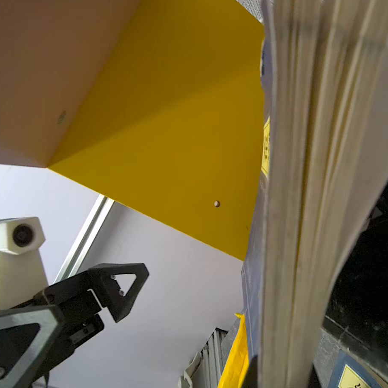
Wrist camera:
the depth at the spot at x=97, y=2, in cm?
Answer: 18.6 cm.
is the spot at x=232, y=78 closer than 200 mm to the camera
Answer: No.
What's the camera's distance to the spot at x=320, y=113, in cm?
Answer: 6.0 cm.
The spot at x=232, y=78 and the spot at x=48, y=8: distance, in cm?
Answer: 16.6 cm.
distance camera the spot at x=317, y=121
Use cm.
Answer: 6.0 cm.
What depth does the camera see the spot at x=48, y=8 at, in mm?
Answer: 145 mm.
